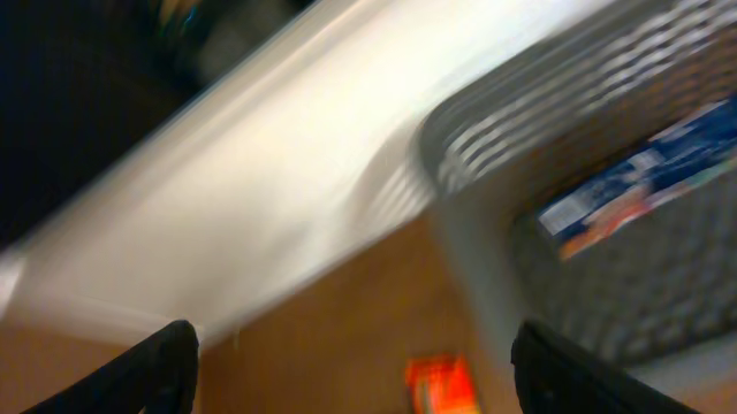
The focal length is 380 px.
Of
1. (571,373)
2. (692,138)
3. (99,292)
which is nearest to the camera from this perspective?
(571,373)

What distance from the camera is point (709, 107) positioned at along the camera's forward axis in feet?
1.423

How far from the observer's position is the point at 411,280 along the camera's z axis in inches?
25.26

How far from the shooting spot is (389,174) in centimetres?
59.5

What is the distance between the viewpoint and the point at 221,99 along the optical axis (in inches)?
16.41

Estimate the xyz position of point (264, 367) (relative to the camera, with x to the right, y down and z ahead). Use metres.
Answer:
(-0.203, 0.306, 0.713)

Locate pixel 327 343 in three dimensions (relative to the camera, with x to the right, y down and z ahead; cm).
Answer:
(-7.7, 24.3, 66.9)

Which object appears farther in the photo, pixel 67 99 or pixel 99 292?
pixel 99 292

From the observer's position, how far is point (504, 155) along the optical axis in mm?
455

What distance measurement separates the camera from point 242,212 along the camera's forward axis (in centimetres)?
57.1

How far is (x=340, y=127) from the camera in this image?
19.47 inches

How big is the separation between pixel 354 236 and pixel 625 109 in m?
0.458

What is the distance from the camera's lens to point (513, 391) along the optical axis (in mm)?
493

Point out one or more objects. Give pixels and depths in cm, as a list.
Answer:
- box (646, 184): 43.4 cm

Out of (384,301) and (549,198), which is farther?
(384,301)

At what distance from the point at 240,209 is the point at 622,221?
1.707 feet

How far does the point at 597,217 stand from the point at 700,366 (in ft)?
0.593

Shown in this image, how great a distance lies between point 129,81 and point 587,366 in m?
0.661
